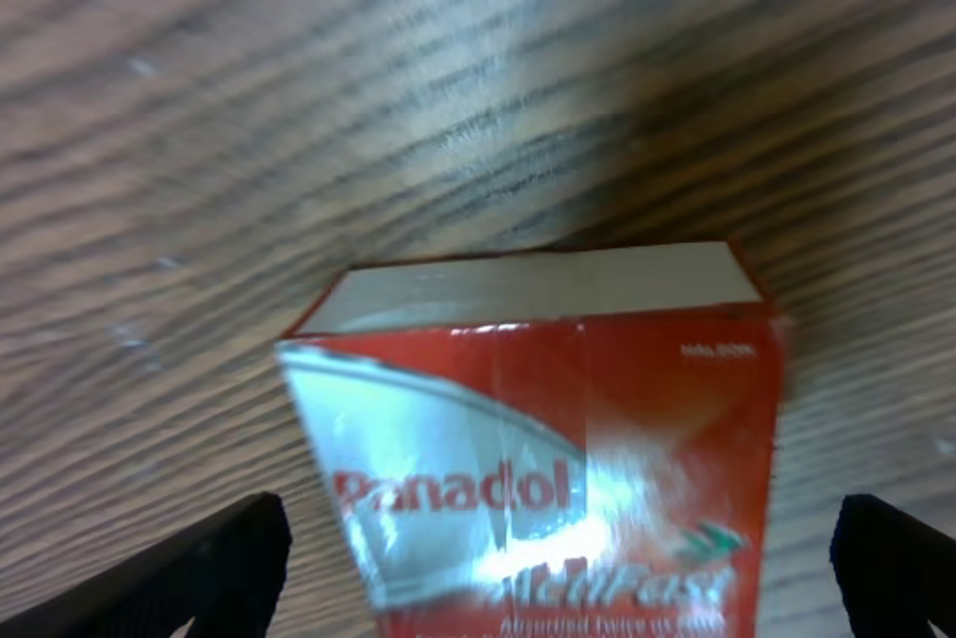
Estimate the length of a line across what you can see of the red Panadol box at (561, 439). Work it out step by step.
Real size ≈ 6.9 cm
Edges: (312, 441), (771, 439)
Apparent size = √((771 − 312)² + (441 − 439)²) = 459 px
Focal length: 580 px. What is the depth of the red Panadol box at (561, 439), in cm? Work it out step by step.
Depth = focal length × real size ÷ apparent size = 580 × 6.9 ÷ 459 = 8.7 cm
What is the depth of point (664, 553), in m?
0.093
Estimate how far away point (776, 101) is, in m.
0.094
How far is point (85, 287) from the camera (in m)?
0.116
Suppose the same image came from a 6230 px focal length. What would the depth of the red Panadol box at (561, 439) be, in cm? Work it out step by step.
Depth = focal length × real size ÷ apparent size = 6230 × 6.9 ÷ 459 = 93.7 cm
